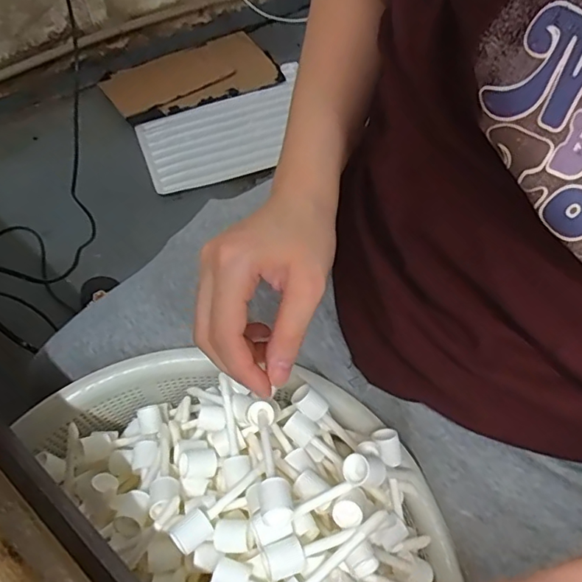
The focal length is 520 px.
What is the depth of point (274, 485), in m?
0.304
